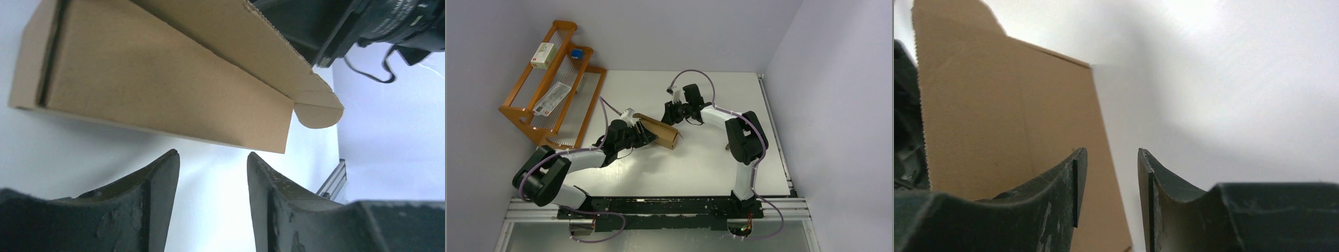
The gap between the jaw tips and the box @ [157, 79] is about 6.7 cm.
